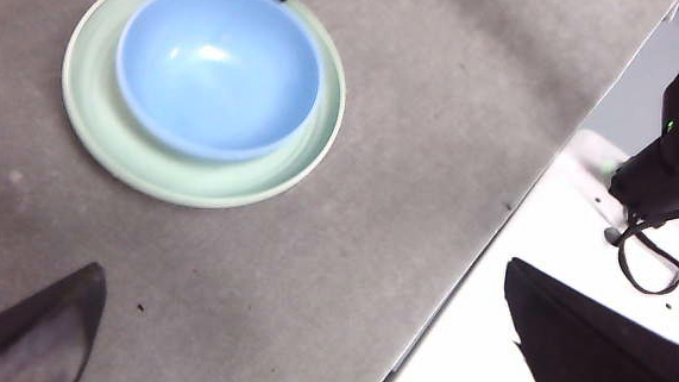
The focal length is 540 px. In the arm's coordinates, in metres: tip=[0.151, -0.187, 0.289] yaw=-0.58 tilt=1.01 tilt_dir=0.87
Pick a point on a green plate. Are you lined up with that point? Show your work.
Green plate: at (173, 177)
Spot straight below the gripper: below the picture
Error right in the picture ≈ -0.058 m
Error up in the picture ≈ 0.172 m
Picture right, in the arm's axes = (cos(yaw), sin(yaw)) = (cos(-0.58), sin(-0.58)) = (0.836, -0.548)
Picture up, in the arm's axes = (-sin(yaw), cos(yaw)) = (0.548, 0.836)
Move = error right · picture right + error up · picture up = -0.058 · (0.836, -0.548) + 0.172 · (0.548, 0.836) = (0.046, 0.176) m
Target = tip + move = (0.151, -0.187) + (0.046, 0.176) = (0.197, -0.011) m
Length of the move = √(0.046² + 0.176²) = 0.182 m
Lined up (within 0.02 m)? 0.182 ≥ 0.02, so no
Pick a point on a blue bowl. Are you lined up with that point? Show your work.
Blue bowl: at (218, 64)
Spot straight below the gripper: below the picture
Error right in the picture ≈ -0.036 m
Error up in the picture ≈ 0.283 m
Picture right, in the arm's axes = (cos(yaw), sin(yaw)) = (cos(-0.58), sin(-0.58)) = (0.836, -0.548)
Picture up, in the arm's axes = (-sin(yaw), cos(yaw)) = (0.548, 0.836)
Move = error right · picture right + error up · picture up = -0.036 · (0.836, -0.548) + 0.283 · (0.548, 0.836) = (0.125, 0.256) m
Target = tip + move = (0.151, -0.187) + (0.125, 0.256) = (0.276, 0.069) m
Length of the move = √(0.125² + 0.256²) = 0.285 m
Lined up (within 0.02 m)? 0.285 ≥ 0.02, so no
